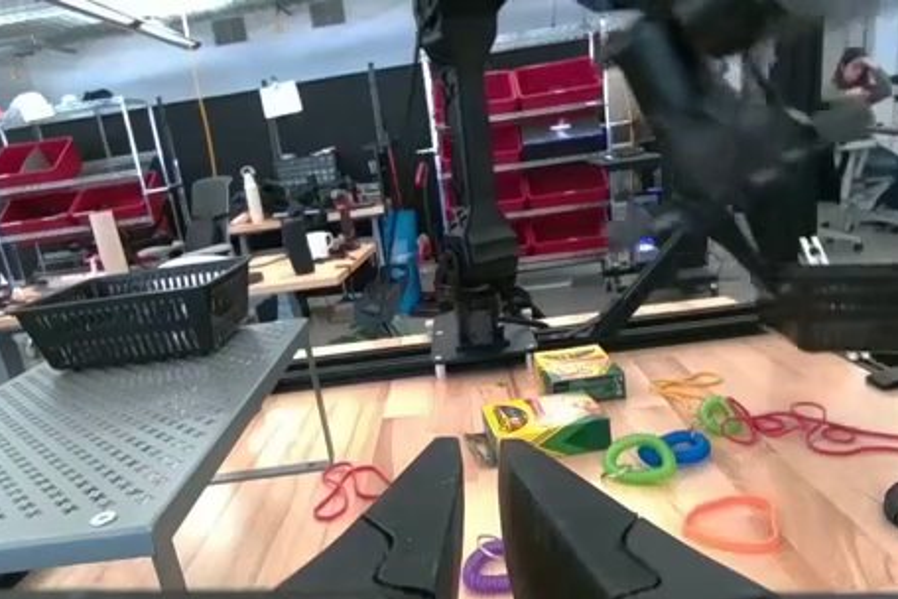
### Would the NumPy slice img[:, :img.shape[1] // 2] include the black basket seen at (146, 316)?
yes

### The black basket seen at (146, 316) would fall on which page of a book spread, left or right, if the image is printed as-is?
left

